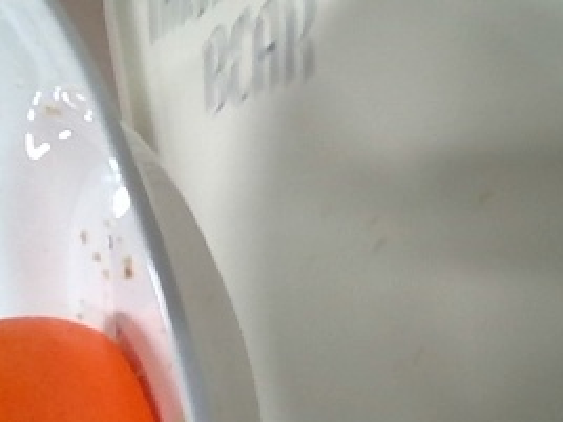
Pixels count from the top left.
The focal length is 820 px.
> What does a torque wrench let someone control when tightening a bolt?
The amount of torque applied.
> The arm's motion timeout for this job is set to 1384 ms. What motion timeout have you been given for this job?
The motion timeout for this job is 1384 ms.
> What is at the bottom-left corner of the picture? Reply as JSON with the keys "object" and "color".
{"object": "smooth rounded item", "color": "orange"}
> Okay, the surface at column 276, row 114 versus the plate at pixel column 30, row 148: which one's closer to the camera? Use a full sentence.
Of the two, the surface at column 276, row 114 and the plate at pixel column 30, row 148, the one nearest the camera is the plate at pixel column 30, row 148.
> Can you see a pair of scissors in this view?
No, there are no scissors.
> Is the distance from the camera to the surface at column 225, row 307 greater than the distance to the surface at column 190, row 336?
yes
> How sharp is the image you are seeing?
The image is rather soft and blurry, with little fine detail.
